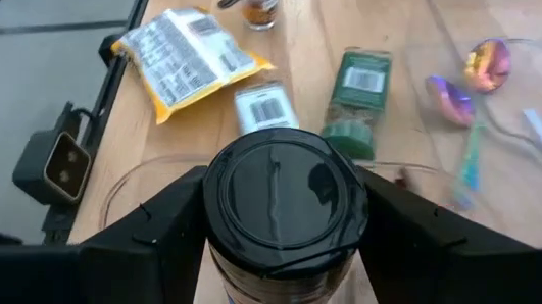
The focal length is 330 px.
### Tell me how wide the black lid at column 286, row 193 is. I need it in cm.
Approximately 4.0 centimeters.

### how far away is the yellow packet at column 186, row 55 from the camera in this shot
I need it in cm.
31.7 centimeters from the camera.

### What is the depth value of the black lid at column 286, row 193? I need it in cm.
Looks like 8.4 centimeters.

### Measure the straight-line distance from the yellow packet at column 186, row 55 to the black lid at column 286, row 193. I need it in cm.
Somewhere around 25.6 centimeters.

